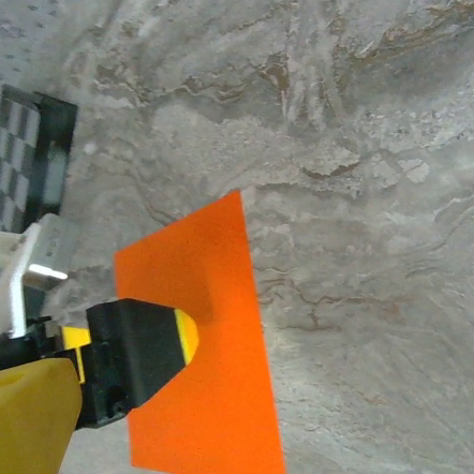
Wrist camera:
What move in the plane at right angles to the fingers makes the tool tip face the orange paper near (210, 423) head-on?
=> Move 2.0 in to the left and 7.6 in down to align with the orange paper.
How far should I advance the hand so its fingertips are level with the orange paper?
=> The orange paper: 5.5 in.
